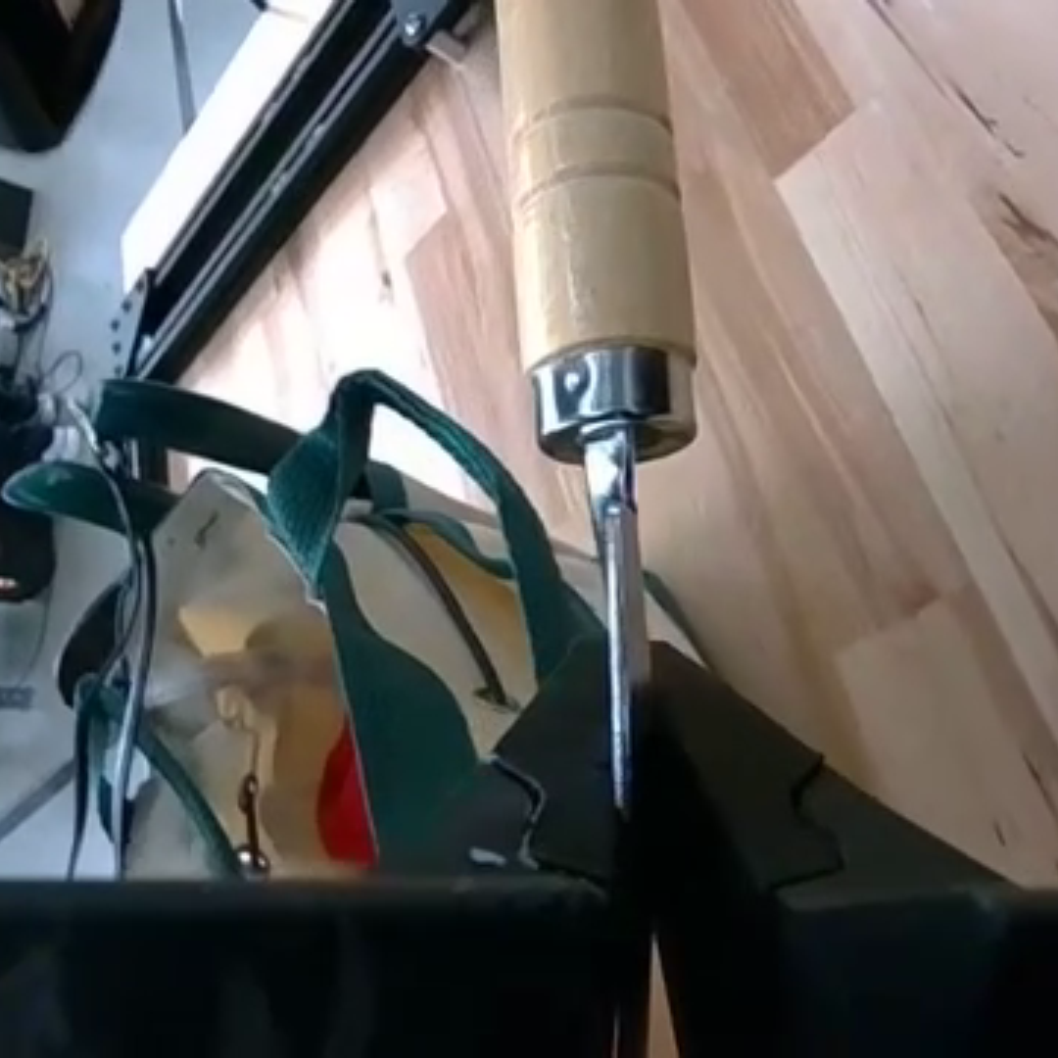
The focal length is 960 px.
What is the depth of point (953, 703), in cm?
23.9
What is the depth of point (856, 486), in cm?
26.7
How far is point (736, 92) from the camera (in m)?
0.317
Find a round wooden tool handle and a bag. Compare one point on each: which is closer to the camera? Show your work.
Round wooden tool handle: at (598, 239), depth: about 9.4 cm
Bag: at (377, 606), depth: about 19.4 cm
Compare the depths: 9.4 < 19.4
Closer: round wooden tool handle
